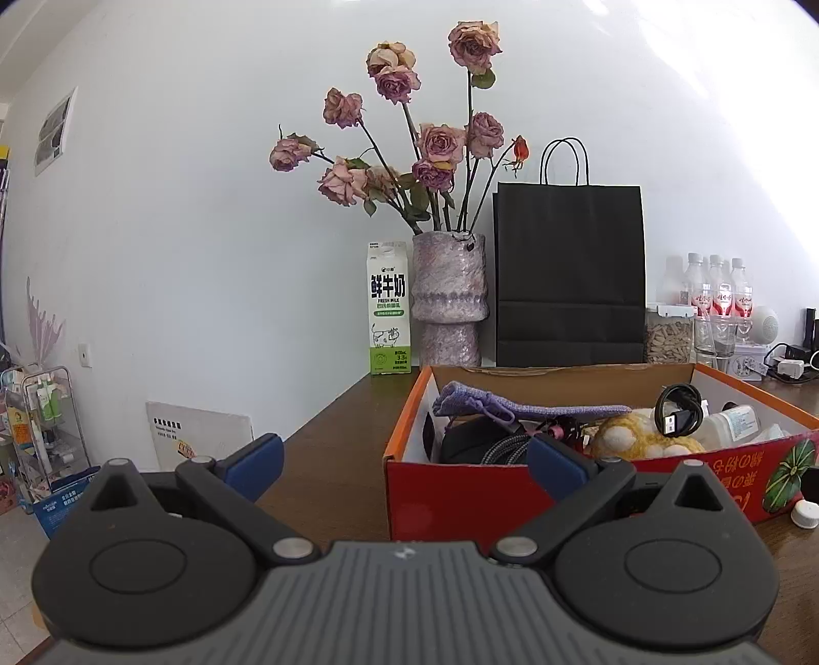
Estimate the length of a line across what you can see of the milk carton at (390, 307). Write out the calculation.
Real size ≈ 6.8 cm
Opposite edges: (369, 308), (409, 307)
Size in the image = √((409 - 369)² + (308 - 307)²) = 40 px
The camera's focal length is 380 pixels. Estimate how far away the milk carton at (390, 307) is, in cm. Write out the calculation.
Depth = focal length · real size / size in the image = 380 · 6.8 / 40 = 64.6 cm
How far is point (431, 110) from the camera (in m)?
0.663
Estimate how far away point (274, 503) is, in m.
0.267
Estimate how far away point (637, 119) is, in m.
0.572
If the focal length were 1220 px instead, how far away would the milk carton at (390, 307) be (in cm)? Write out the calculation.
Depth = focal length · real size / size in the image = 1220 · 6.8 / 40 = 207.4 cm
